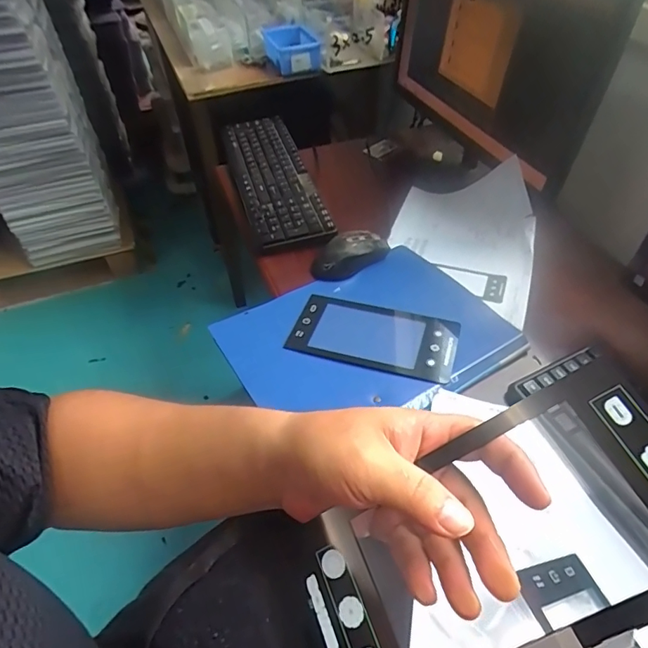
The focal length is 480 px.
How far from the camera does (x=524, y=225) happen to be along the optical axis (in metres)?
0.67

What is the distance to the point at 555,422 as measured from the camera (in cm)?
48.9

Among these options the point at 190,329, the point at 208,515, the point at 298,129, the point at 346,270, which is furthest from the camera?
the point at 190,329

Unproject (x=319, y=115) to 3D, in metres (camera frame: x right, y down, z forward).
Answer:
(-0.011, -0.515, 1.185)

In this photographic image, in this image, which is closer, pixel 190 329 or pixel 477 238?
pixel 477 238

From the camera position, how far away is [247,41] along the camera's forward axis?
100.7 centimetres

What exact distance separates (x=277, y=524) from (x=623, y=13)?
686mm

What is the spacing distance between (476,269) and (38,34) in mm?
1382

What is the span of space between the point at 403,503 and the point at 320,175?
2.484 feet

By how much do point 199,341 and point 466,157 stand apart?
967mm

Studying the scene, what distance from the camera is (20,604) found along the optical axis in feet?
0.84

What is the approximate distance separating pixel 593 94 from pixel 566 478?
17.74 inches

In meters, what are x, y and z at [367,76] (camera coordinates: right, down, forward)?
(0.100, -0.564, 1.096)

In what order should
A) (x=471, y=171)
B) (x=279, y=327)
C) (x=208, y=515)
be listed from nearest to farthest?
(x=208, y=515) < (x=279, y=327) < (x=471, y=171)

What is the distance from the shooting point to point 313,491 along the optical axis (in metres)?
0.26

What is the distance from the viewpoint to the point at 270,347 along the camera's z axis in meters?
0.58

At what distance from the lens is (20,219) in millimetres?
1404

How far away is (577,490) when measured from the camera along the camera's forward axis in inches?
18.02

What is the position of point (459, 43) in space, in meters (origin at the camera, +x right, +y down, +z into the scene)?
(0.205, -0.425, 0.728)

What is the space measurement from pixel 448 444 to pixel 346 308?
37.7 cm

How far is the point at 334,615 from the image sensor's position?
9.86 inches

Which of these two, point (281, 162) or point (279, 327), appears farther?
point (281, 162)

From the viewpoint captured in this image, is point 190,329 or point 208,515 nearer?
point 208,515
